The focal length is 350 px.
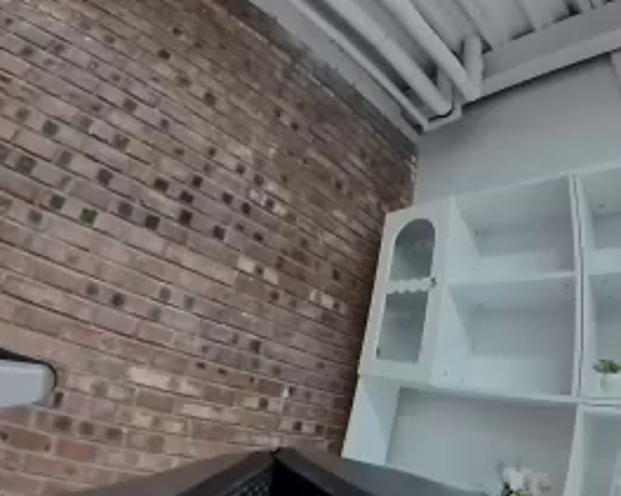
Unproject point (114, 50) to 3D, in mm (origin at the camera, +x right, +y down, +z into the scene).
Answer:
(-571, -606, 904)

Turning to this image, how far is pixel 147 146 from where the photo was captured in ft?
3.102

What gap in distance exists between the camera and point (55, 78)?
0.783m

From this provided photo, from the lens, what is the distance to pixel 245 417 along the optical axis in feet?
3.381

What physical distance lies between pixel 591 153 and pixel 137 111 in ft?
5.360

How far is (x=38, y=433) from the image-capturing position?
641 mm

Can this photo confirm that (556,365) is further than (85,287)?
Yes

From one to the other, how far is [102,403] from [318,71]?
1496 millimetres

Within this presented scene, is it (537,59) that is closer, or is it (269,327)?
(269,327)

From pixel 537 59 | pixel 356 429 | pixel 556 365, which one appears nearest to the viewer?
pixel 556 365

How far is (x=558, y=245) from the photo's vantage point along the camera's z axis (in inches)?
43.57

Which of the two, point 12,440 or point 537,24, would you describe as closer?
point 12,440

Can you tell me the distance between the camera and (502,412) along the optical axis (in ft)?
3.546

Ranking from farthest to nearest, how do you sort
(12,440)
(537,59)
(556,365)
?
(537,59) > (556,365) > (12,440)

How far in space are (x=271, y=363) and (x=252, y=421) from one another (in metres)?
0.202

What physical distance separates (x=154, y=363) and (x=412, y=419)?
3.315ft

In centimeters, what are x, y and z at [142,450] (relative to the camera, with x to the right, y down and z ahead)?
(-45.0, 54.7, 80.3)

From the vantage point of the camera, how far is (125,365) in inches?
32.26

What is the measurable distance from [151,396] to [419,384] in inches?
31.14

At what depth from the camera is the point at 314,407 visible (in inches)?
47.92

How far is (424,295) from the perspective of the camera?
3.768ft

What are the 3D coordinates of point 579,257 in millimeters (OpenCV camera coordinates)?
(713, 13, 833)

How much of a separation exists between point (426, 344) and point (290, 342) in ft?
1.484
